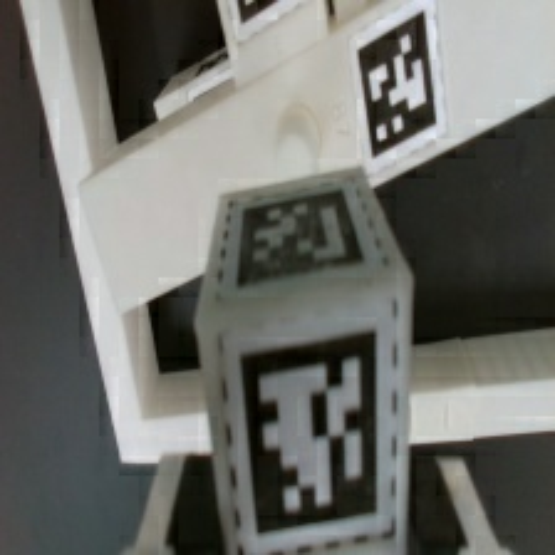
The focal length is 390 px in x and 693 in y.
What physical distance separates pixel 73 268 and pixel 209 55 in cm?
12.7

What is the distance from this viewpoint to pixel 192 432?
25.1 centimetres

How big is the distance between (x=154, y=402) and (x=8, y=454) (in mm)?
146

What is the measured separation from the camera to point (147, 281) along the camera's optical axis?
0.142m

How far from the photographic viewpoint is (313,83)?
121 millimetres

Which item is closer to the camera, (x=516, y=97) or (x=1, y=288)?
(x=516, y=97)

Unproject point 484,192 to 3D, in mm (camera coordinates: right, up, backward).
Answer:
(116, 26, -225)

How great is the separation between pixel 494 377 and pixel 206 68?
188 mm

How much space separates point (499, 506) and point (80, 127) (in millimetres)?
303

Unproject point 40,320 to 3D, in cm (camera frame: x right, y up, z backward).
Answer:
(-16.9, -1.9, -27.7)

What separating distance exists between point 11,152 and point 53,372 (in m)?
0.093

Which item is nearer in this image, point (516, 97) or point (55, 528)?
point (516, 97)

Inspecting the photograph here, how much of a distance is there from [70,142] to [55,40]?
29mm

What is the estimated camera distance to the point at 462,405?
0.744ft

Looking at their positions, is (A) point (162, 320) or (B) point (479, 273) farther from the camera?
(A) point (162, 320)

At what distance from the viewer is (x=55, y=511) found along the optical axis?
324mm

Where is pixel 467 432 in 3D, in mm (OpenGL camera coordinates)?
(109, -53, -230)

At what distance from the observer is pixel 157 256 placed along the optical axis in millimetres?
139

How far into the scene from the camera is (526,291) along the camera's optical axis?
0.779 ft

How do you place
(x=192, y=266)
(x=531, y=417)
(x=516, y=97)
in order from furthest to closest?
(x=531, y=417) → (x=192, y=266) → (x=516, y=97)

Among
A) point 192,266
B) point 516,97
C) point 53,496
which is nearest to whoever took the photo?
point 516,97

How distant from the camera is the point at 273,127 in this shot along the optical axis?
12.5 cm

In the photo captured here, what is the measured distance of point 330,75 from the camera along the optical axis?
0.395ft
